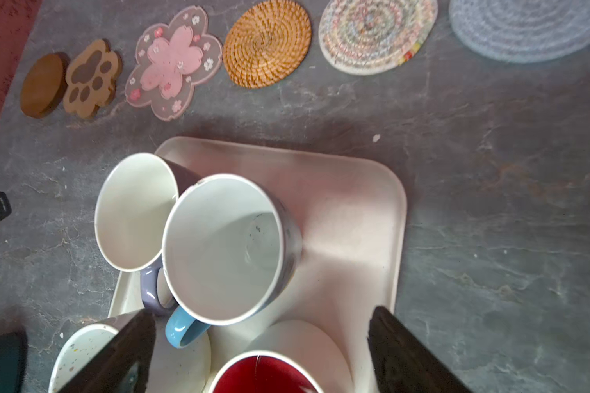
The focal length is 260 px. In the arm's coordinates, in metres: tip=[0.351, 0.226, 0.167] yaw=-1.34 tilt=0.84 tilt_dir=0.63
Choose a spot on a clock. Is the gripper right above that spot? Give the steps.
Clock: at (9, 353)
Spot straight below the gripper: (324, 285)
Error right in the image ≈ -0.387 m
Error up in the image ≈ -0.084 m
Image right, in the arm's axes = (cos(yaw), sin(yaw)) = (cos(-1.34), sin(-1.34)) = (0.229, -0.973)
Image up, in the arm's axes = (-sin(yaw), cos(yaw)) = (0.973, 0.229)
Move = error right × image right + error up × image up = -0.387 × (0.229, -0.973) + (-0.084) × (0.973, 0.229) = (-0.170, 0.357) m
New position = tip + move = (0.351, 0.226) + (-0.170, 0.357) = (0.181, 0.583) m
Distance to move = √((-0.170)² + 0.357²) = 0.395 m
Lined up (within 0.02 m)? 0.395 ≥ 0.02, so no
